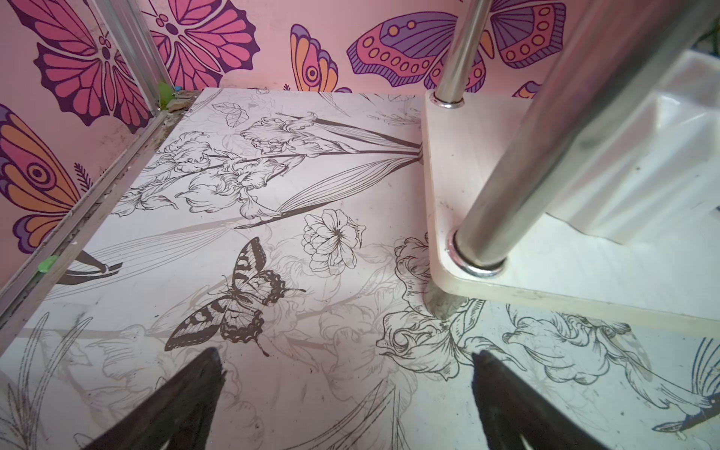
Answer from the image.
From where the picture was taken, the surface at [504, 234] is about 10.9cm away.
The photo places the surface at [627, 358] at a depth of 16.4cm.
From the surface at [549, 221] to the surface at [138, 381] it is 25.5cm.
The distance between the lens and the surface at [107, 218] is 22.1cm.
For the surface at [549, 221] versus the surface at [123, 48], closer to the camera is the surface at [549, 221].
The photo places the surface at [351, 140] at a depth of 30.4cm.
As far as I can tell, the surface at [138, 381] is 14.7cm from the camera.
